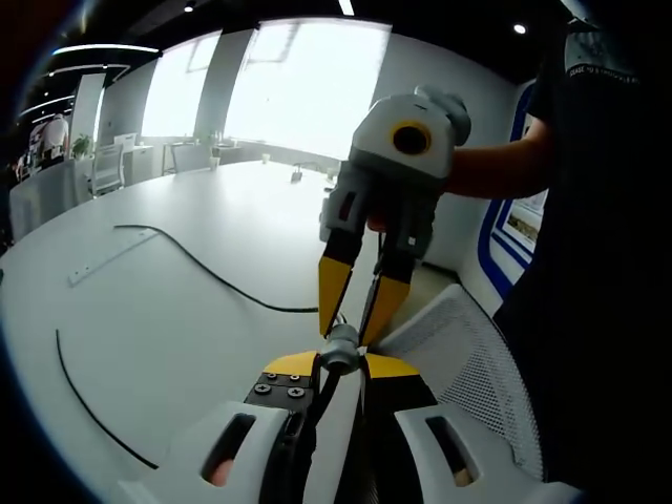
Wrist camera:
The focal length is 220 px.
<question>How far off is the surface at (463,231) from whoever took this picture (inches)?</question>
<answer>88.4 inches</answer>
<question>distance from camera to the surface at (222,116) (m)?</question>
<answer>2.379 metres</answer>
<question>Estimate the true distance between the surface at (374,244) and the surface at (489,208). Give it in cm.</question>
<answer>168.8 centimetres</answer>
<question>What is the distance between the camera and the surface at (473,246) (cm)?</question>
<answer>214.8 centimetres</answer>
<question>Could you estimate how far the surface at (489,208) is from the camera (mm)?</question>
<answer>1729 millimetres</answer>
